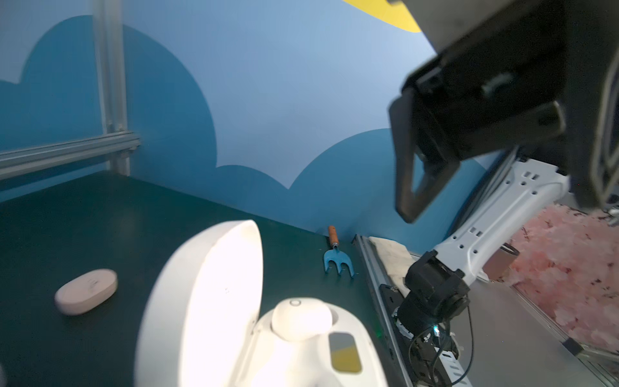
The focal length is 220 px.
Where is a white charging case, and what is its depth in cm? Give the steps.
Location: (82, 293)
Opposite edges: (79, 276), (95, 306)
Size in the image = √((95 - 79)² + (306 - 276)²) = 34 px
Physical size ≈ 4.4 cm
Distance = focal length × physical size / size in the image = 220 × 4.4 / 34 = 28.5 cm
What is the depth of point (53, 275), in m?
0.304
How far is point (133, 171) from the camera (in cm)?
61.0
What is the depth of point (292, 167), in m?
0.608
